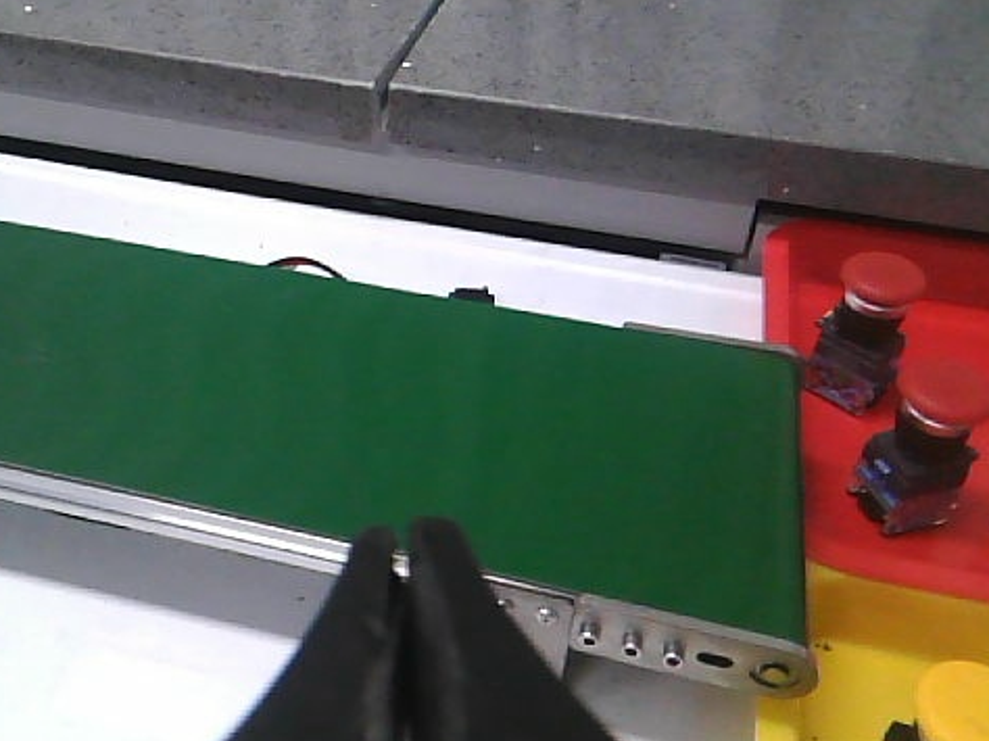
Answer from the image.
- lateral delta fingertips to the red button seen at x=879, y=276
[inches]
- 8.6 in right
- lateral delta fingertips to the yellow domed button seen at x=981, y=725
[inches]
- 6.8 in right
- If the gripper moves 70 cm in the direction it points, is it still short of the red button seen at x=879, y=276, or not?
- Nope
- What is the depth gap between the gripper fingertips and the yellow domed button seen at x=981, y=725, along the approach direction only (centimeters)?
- About 15.5 cm
